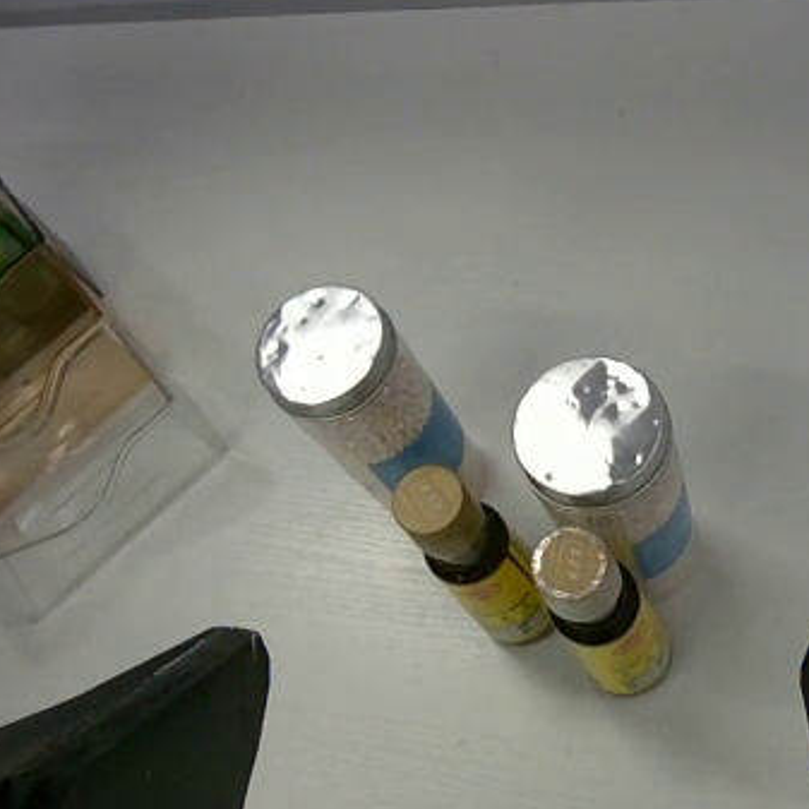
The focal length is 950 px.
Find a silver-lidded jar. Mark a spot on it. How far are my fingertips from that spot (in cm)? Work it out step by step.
Where the fingertips would meet: pixel (529, 649), depth: about 14.9 cm
Silver-lidded jar: pixel (594, 438), depth: about 34.0 cm
Ahead = object depth - fingertip depth = 34.0 - 14.9 = 19.1 cm
Right of the fingertips: about 2.3 cm
Down from the fingertips: about -4.9 cm
Straight-line distance = sqrt(ahead^2 + right^2 + down^2) = sqrt(19.1^2 + 2.3^2 + (-4.9)^2) = 19.9 cm
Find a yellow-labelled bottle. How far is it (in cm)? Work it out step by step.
Position in the image: (476, 558)
Edge pixels: (446, 581), (505, 525)
Span in pixels = sqrt((505 - 446)^2 + (581 - 525)^2) = 81 px
Physical span: about 3.2 cm
Depth = focal length * physical span / span in pixels = 950 * 3.2 / 81 = 37.5 cm
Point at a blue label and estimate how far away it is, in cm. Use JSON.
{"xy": [438, 435], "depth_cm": 44.1}
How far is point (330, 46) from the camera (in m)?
0.65
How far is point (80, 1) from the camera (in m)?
0.76
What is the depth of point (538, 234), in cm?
55.5
